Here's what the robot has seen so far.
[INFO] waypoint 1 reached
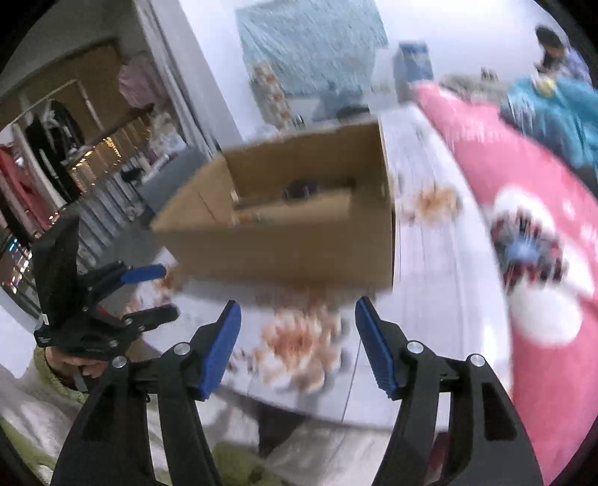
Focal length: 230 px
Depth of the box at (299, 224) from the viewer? 20.4 centimeters
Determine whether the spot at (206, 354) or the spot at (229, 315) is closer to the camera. the spot at (206, 354)
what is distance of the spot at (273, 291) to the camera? 28.5 centimeters
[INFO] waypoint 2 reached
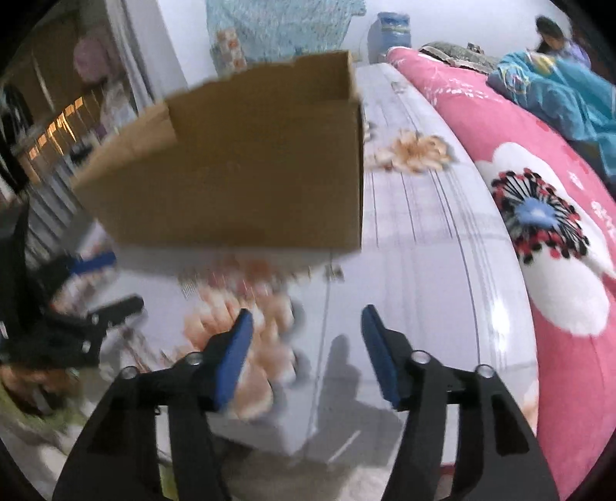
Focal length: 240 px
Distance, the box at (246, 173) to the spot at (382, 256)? 11.1 centimeters
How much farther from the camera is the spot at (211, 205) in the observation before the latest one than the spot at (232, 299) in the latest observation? 21.8 centimeters
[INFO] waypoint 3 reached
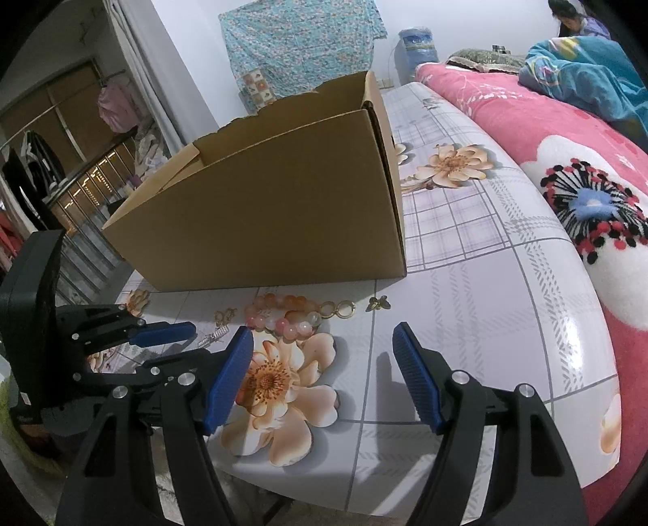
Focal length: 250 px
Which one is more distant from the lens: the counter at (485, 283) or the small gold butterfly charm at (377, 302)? the small gold butterfly charm
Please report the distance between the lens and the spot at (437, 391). 6.7 centimeters
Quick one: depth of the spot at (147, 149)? 155.5 centimeters
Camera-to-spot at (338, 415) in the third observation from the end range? 16.1 centimeters
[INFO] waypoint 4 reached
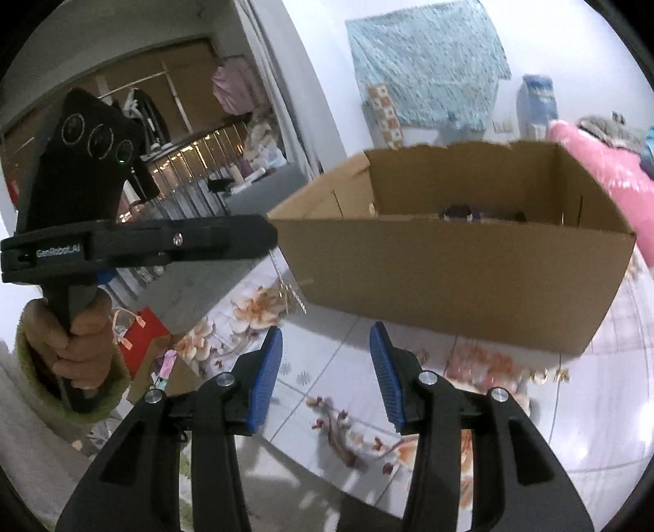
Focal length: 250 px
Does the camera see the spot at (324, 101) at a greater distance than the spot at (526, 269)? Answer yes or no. yes
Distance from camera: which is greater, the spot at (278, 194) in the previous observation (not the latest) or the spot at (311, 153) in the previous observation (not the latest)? the spot at (278, 194) in the previous observation (not the latest)
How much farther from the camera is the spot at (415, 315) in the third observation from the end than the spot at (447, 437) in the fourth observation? 8.8 centimeters
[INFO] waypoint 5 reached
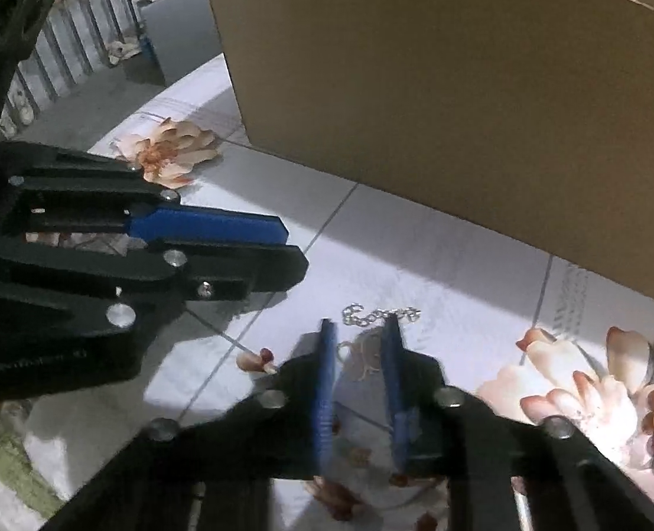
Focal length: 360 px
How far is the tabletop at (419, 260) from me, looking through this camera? 14.8 centimeters
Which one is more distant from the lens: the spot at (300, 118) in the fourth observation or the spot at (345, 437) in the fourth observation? the spot at (300, 118) in the fourth observation
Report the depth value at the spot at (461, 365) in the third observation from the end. 10.7 centimeters
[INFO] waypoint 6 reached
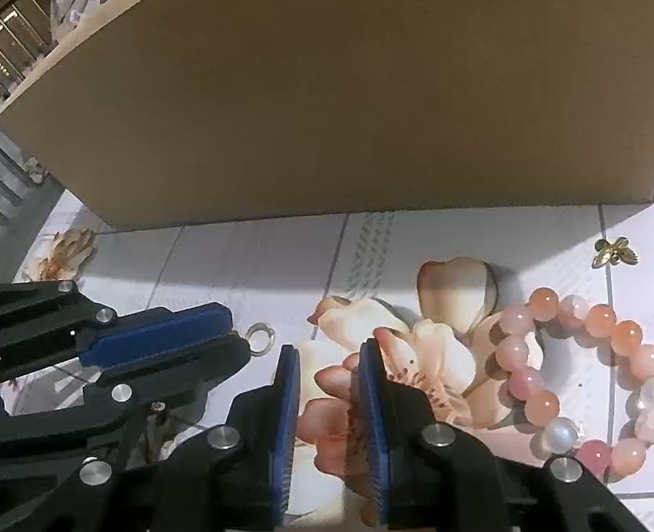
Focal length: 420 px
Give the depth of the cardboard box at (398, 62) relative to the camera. 10.1 centimeters
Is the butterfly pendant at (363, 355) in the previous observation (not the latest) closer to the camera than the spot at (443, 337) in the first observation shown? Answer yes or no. yes
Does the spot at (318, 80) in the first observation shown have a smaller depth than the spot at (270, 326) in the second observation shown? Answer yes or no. no
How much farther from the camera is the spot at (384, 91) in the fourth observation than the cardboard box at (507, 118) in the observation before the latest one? 153.2 centimeters
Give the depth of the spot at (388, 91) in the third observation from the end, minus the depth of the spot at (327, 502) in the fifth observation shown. 163.3 centimeters
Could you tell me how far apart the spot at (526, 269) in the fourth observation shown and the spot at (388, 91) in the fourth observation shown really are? 229.2 centimeters
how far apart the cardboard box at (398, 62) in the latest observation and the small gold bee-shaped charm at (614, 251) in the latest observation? 9.0 centimeters
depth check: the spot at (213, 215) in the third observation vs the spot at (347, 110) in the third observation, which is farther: the spot at (347, 110) in the third observation
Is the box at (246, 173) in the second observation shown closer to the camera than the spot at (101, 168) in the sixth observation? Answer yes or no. yes
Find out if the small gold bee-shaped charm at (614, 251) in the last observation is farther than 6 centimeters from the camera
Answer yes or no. yes
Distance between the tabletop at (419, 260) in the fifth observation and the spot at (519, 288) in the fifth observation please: 4.4 centimeters
